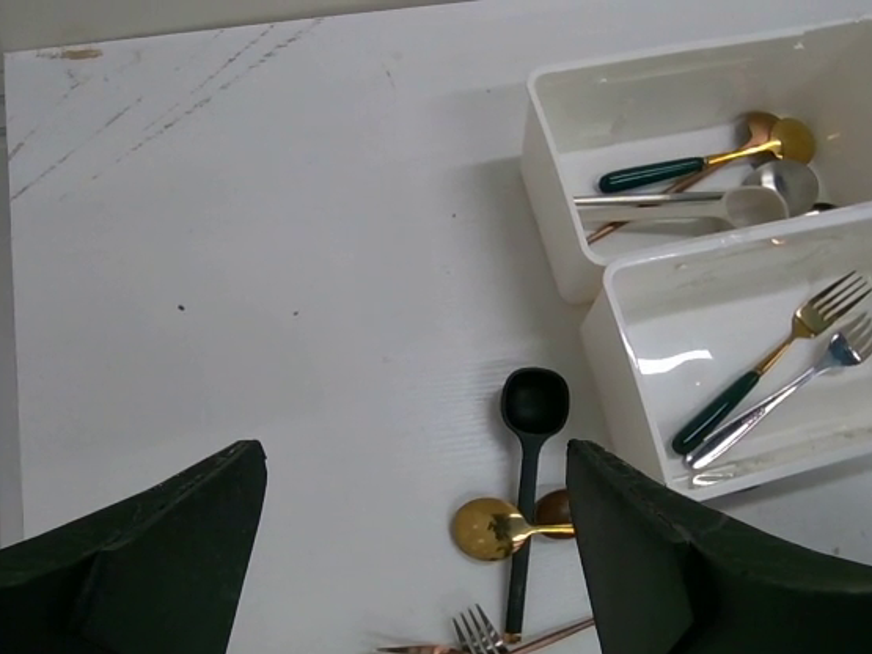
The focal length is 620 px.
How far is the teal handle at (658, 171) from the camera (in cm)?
47.9
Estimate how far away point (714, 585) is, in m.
0.071
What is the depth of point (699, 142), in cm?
48.8
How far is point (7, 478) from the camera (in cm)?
41.2
